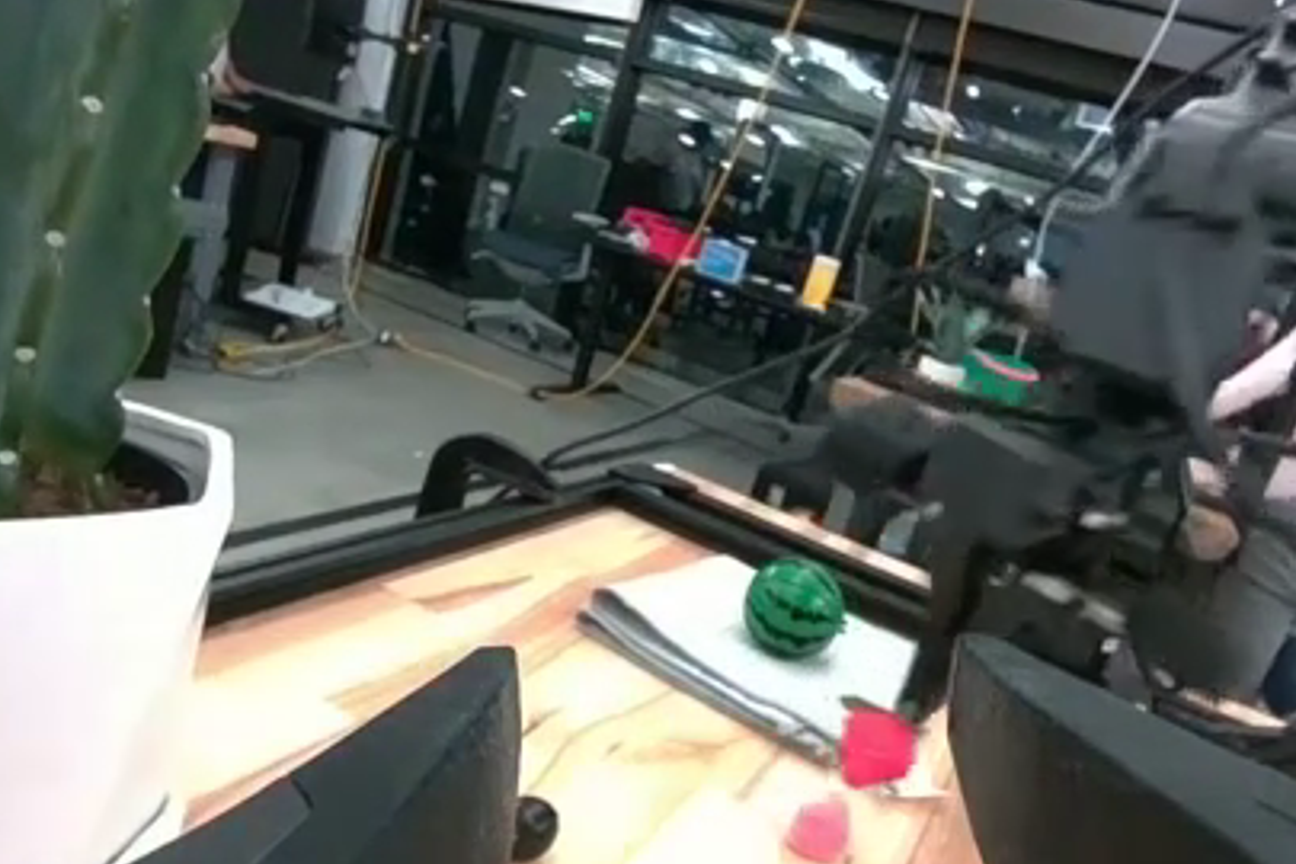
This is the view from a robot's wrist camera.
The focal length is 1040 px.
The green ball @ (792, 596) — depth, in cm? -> Approx. 62.1 centimetres
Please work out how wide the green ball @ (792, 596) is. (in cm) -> Approx. 5.9 centimetres
